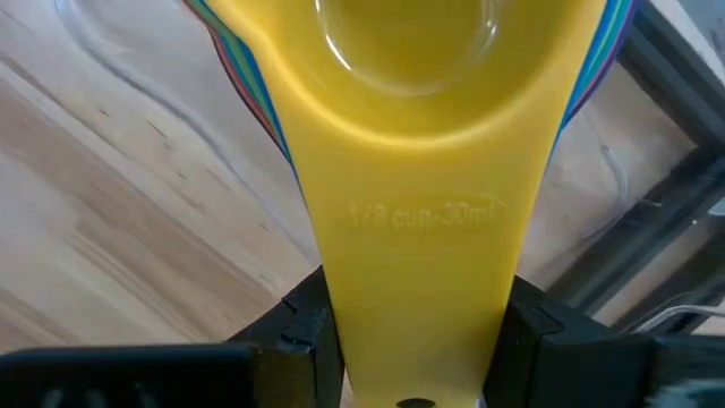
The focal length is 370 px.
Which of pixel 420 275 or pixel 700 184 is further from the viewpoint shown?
pixel 700 184

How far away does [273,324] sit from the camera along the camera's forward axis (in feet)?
0.21

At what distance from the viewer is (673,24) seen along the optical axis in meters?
0.20

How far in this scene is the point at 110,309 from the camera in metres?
0.24

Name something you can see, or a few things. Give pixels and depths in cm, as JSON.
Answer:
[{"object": "yellow measuring cup", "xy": [414, 102], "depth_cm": 6.4}]

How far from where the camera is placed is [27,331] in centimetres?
24.4

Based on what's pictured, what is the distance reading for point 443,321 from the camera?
76mm

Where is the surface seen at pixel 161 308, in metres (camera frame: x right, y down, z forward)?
(-0.137, 0.069, 0.242)

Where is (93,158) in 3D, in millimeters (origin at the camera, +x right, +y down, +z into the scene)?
(-166, -28, 220)

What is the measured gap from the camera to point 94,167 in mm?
221

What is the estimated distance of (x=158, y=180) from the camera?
0.734ft

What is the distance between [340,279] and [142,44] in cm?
21.1

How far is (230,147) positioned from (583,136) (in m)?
0.21

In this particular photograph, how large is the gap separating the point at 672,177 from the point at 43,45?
37.9cm

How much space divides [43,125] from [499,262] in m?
0.27

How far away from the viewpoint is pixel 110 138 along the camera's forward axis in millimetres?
218

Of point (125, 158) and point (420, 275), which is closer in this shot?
point (420, 275)

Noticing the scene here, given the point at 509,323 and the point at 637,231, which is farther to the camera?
the point at 637,231
